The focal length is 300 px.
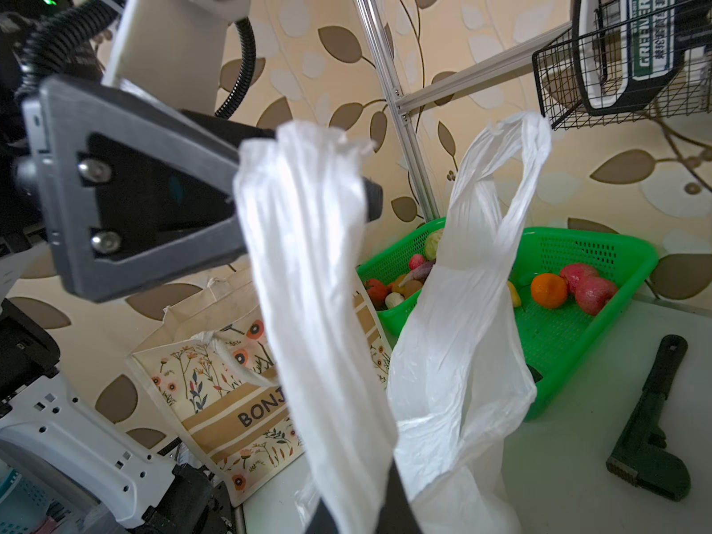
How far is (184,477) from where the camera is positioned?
0.412 meters

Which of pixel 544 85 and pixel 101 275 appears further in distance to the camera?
pixel 544 85

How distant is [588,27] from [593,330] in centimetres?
32.4

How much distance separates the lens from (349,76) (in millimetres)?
731

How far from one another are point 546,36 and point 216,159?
56.4 cm

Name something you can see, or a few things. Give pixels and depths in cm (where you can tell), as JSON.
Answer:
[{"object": "cream cloth tote", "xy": [221, 383], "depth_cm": 47.0}, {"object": "green basket", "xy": [572, 333]}]

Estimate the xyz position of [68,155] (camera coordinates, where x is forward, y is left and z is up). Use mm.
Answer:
(88, 83, 30)

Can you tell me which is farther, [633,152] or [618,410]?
[633,152]

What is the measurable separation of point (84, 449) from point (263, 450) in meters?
0.251

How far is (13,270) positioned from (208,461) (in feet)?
1.230

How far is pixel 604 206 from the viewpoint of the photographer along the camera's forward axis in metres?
0.504

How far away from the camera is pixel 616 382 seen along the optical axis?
1.350ft

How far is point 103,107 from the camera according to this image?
0.084 metres

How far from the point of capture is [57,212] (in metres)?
0.095

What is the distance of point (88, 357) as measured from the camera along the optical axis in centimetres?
60.8

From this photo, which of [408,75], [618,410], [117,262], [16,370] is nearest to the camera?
[117,262]

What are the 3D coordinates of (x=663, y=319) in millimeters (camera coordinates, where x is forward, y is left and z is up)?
(453, -477, -75)

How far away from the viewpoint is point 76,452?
0.337m
